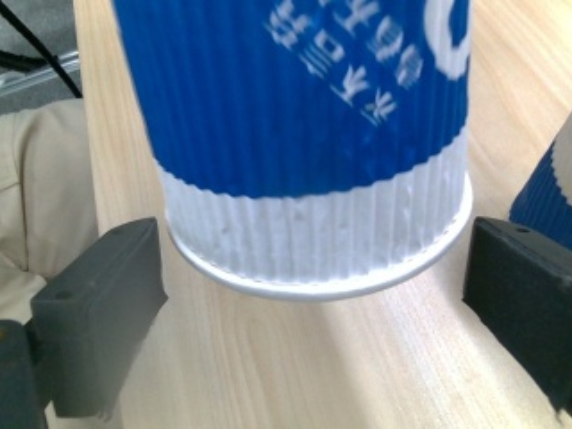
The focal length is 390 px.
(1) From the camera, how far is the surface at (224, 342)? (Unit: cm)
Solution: Estimated at 19.5cm.
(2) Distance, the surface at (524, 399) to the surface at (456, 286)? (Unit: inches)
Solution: It's about 2.2in.
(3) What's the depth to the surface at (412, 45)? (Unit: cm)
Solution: I'd say 6.1cm.
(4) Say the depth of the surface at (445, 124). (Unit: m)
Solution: Roughly 0.073m.
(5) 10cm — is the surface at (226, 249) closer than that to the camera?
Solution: Yes.
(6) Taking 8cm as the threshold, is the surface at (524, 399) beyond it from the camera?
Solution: Yes.
